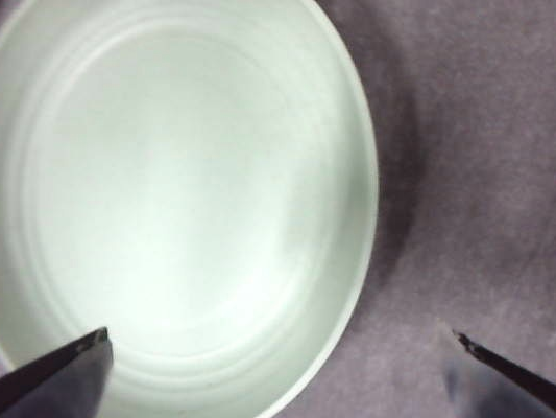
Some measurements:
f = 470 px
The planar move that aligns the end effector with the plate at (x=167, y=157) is 47 mm to the left and 37 mm up.
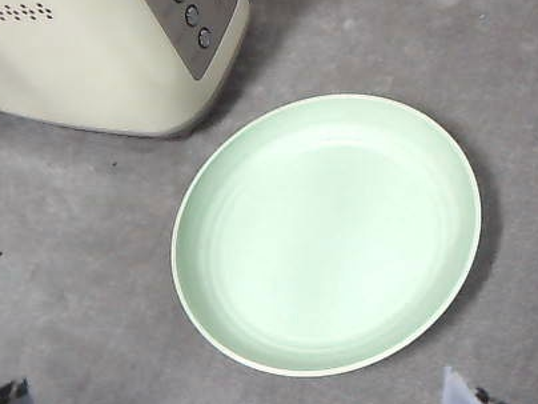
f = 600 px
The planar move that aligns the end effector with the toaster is 82 mm to the left and 71 mm up.
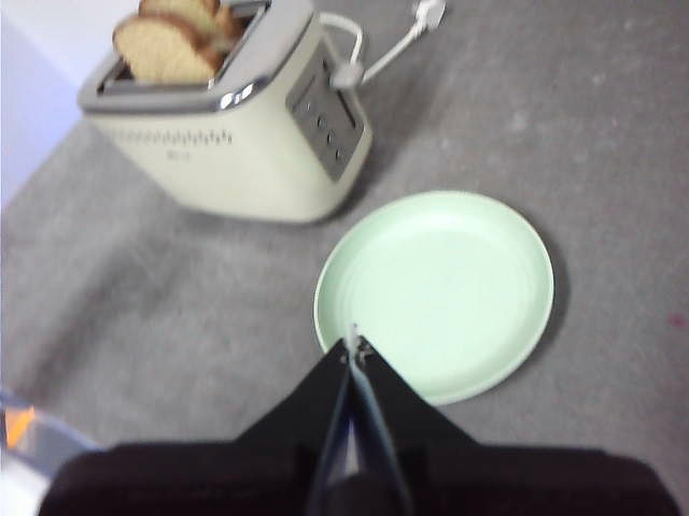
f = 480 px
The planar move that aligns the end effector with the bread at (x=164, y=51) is 159 mm to the left and 86 mm up.
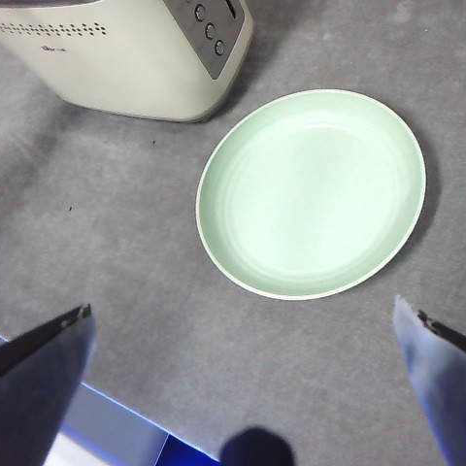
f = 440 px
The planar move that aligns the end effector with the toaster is 86 mm to the left and 75 mm up.
